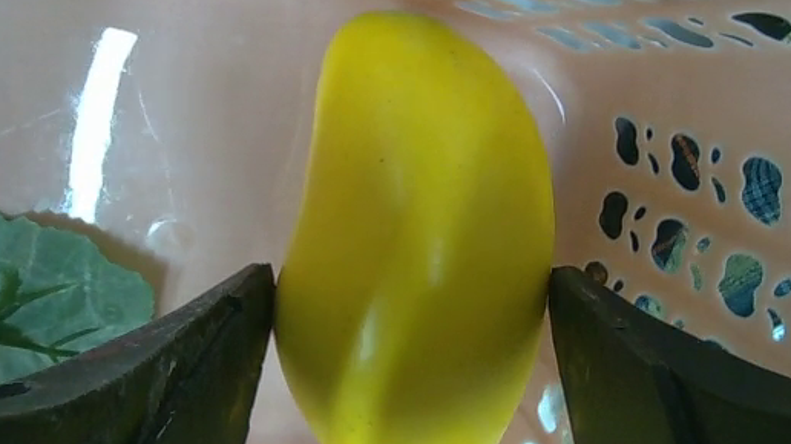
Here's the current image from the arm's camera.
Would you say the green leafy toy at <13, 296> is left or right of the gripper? For the green leafy toy at <13, 296>, it's left.
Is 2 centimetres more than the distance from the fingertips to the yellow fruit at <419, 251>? no
